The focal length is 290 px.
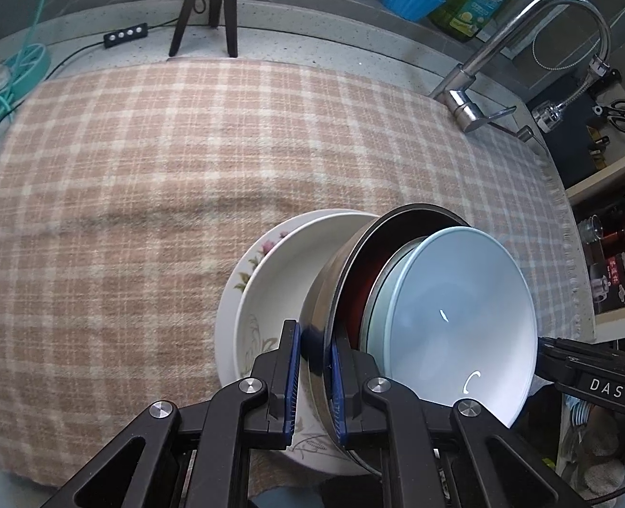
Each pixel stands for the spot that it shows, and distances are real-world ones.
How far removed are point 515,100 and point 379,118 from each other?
19.68 inches

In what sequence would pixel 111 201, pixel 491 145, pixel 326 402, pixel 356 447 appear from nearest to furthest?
pixel 356 447 → pixel 326 402 → pixel 111 201 → pixel 491 145

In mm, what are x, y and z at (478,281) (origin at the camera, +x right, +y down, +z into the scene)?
(90, 15, 140)

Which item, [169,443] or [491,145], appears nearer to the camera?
[169,443]

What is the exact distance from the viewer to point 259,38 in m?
0.347

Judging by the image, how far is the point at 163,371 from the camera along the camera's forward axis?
178 millimetres

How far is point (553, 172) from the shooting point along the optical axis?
460 millimetres

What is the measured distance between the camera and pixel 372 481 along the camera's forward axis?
0.195m

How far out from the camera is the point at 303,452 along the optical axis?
0.144 meters

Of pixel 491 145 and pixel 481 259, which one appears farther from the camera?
pixel 491 145

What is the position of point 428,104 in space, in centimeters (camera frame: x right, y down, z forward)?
(16.6, -21.4, 35.8)

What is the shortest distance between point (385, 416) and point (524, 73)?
80.8 centimetres

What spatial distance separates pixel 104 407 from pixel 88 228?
5.48 inches

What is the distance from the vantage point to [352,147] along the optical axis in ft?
0.932

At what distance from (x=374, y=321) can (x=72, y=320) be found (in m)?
0.214

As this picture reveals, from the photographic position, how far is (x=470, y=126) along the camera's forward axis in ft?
1.154

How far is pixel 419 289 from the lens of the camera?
0.426ft

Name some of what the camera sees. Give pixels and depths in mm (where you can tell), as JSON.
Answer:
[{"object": "metal bowl", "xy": [320, 312], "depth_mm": 113}, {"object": "checked cloth", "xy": [153, 173], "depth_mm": 213}, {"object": "faucet", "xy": [488, 51], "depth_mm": 268}, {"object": "floral plate", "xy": [249, 269]}, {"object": "pale blue bowl", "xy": [454, 322], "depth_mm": 137}]
